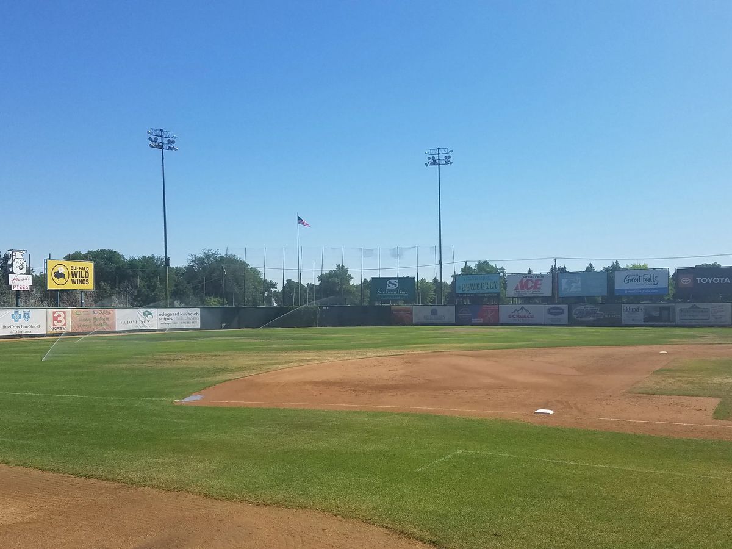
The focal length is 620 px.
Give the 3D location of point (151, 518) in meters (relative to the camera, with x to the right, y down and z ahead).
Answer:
(-2.36, 2.70, 6.92)

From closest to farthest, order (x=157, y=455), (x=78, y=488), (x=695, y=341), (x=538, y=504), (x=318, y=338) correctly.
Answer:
(x=538, y=504), (x=78, y=488), (x=157, y=455), (x=695, y=341), (x=318, y=338)

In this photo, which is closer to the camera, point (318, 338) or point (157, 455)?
point (157, 455)

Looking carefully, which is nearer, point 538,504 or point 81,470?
point 538,504

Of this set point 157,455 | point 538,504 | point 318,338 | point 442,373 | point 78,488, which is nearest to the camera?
point 538,504

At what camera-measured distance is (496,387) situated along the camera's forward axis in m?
16.8

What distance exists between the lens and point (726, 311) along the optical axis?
54.5 metres

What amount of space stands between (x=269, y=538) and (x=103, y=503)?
2524 mm

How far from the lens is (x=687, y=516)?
19.9ft

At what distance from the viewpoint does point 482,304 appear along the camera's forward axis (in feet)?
224

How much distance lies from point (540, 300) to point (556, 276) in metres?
4.28

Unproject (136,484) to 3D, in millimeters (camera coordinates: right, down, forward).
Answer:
(-3016, 2766, 8253)

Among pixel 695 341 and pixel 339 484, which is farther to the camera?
pixel 695 341

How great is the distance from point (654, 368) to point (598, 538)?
53.1 feet

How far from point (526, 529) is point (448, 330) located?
49579 millimetres

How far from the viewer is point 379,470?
27.4ft

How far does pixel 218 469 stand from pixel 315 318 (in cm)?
5851

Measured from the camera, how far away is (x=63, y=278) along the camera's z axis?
54.5 metres

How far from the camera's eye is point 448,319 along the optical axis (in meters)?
67.3

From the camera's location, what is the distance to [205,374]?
2060 cm

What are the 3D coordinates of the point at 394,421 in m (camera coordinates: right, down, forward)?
(0.57, 2.88, 12.19)

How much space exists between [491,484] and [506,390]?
9128mm

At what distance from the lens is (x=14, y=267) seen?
49294 mm
